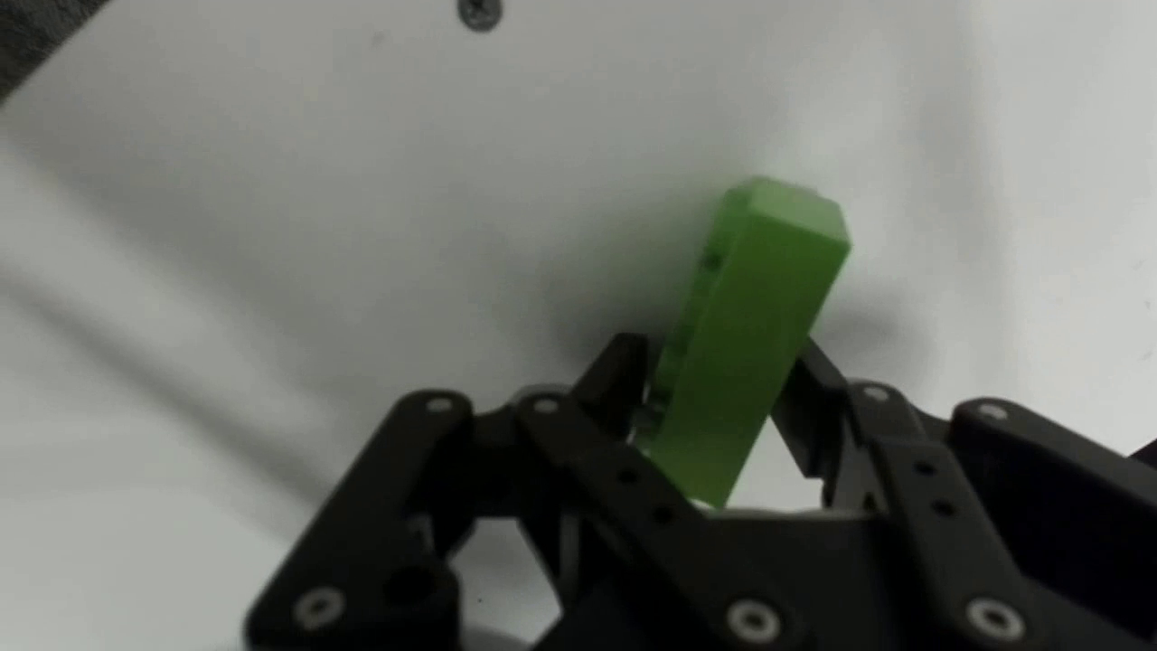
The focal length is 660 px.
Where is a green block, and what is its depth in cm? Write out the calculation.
Position in the image: (750, 334)
Opposite edges: (680, 312), (791, 365)
Apparent size = √((791 - 680)² + (365 - 312)²) = 123 px
Physical size ≈ 2.5 cm
Depth = focal length × physical size / apparent size = 660 × 2.5 / 123 = 13.4 cm
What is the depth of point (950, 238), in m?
0.158
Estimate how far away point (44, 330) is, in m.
0.118
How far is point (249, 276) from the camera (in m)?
0.122
